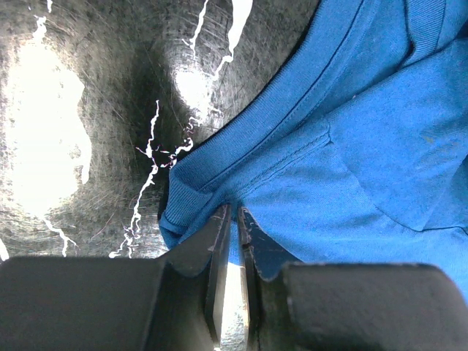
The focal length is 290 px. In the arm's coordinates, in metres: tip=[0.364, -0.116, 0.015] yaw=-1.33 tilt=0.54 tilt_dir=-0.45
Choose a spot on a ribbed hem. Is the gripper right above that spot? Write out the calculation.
Ribbed hem: pixel (189, 204)
Spot straight below the gripper: (231, 214)
Error right in the picture: about -0.021 m
Error up in the picture: about 0.009 m
Picture right, in the arm's axes = (cos(yaw), sin(yaw)) = (cos(-1.33), sin(-1.33)) = (0.238, -0.971)
Picture up, in the arm's axes = (-sin(yaw), cos(yaw)) = (0.971, 0.238)
Move = error right * picture right + error up * picture up = -0.021 * (0.238, -0.971) + 0.009 * (0.971, 0.238) = (0.004, 0.023) m
Goal = tip + move = (0.364, -0.116) + (0.004, 0.023) = (0.368, -0.093) m
Length of the move = sqrt(0.004^2 + 0.023^2) = 0.023 m
Lined up (within 0.02 m)? 0.023 >= 0.02, so no
